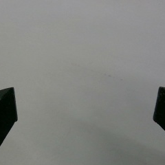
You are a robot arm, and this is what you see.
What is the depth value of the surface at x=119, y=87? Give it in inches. 6.8 in
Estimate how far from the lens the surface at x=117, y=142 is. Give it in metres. 0.134 m
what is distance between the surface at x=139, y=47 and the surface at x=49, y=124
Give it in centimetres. 16.0 cm
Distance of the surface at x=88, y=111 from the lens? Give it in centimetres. 15.4 cm
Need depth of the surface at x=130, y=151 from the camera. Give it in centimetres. 12.9 cm
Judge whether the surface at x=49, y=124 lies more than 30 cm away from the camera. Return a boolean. false
